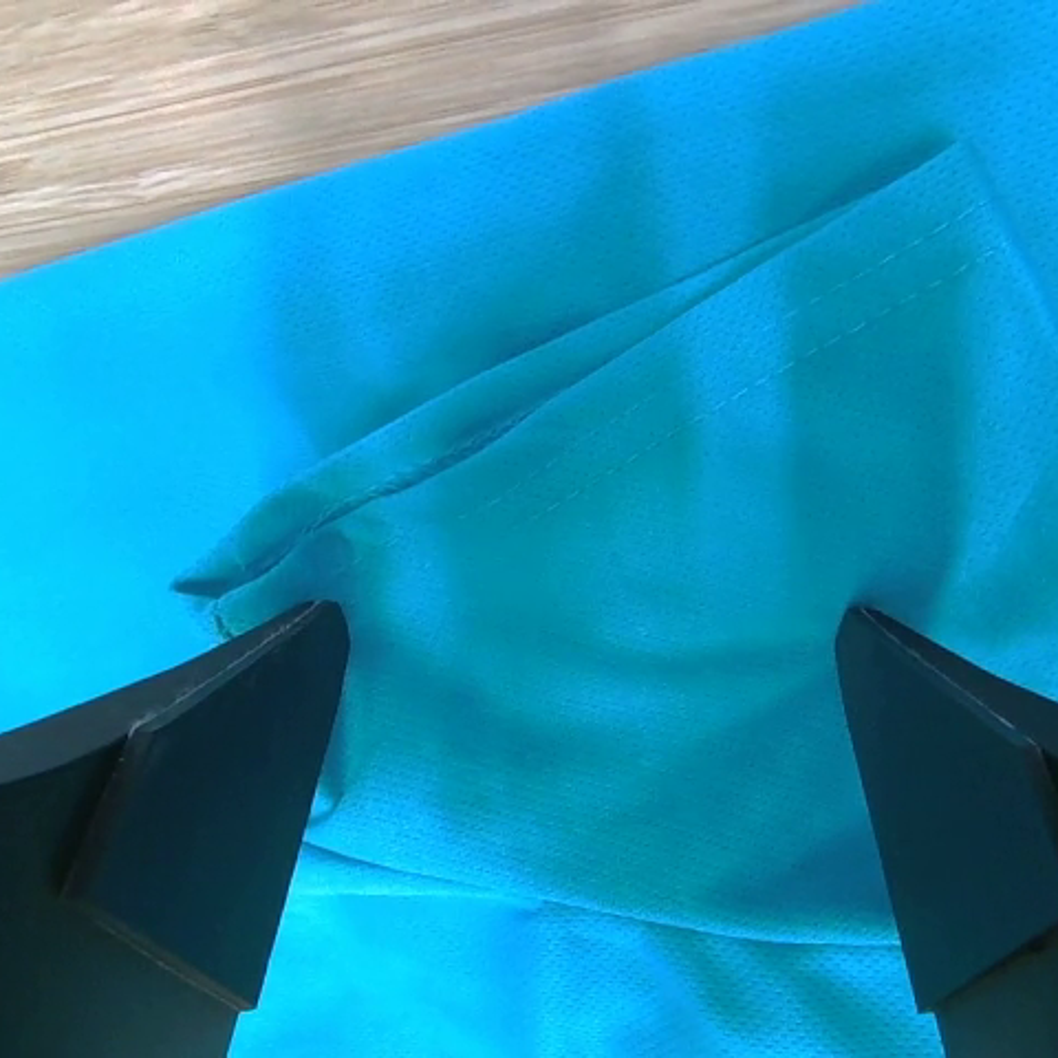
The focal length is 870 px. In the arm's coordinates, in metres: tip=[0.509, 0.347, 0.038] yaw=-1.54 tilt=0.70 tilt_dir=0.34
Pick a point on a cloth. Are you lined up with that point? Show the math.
Cloth: pixel (893, 307)
Going straight down, the gripper lands at: (592, 622)
Error right in the image ~ 0.048 m
Error up in the image ~ 0.055 m
Image right, in the arm's axes = (cos(yaw), sin(yaw)) = (cos(-1.54), sin(-1.54)) = (0.031, -1.000)
Image up, in the arm's axes = (-sin(yaw), cos(yaw)) = (1.000, 0.031)
Move = error right * image right + error up * image up = 0.048 * (0.031, -1.000) + 0.055 * (1.000, 0.031) = (0.056, -0.046) m
New position = tip + move = (0.509, 0.347) + (0.056, -0.046) = (0.565, 0.301) m
Length of the move = sqrt(0.056**2 + (-0.046)**2) = 0.072 m
Lined up (within 0.02 m)? 0.072 >= 0.02, so no
